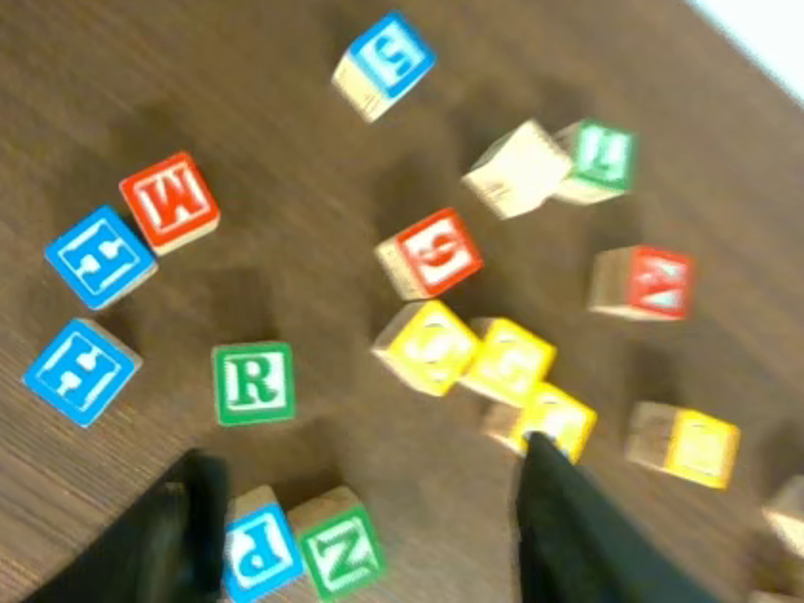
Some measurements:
The blue-faced cube at column 104, row 261 width, in centimeters?
Answer: roughly 3.1 cm
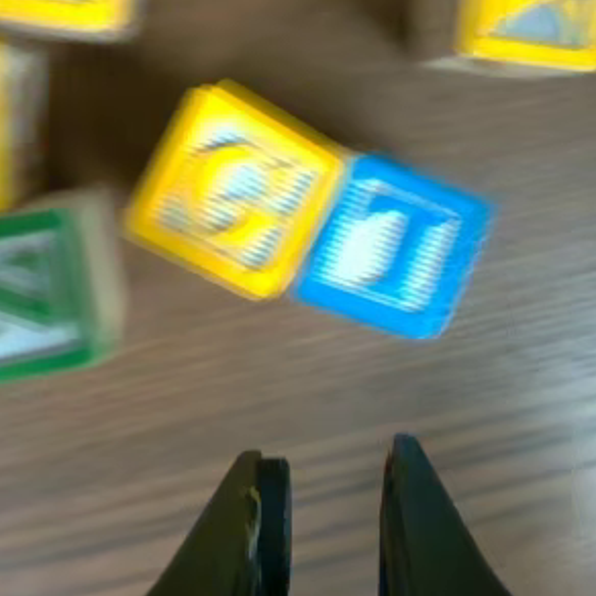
The yellow cube at column 243, row 174 width, in centimeters?
Answer: roughly 3.2 cm
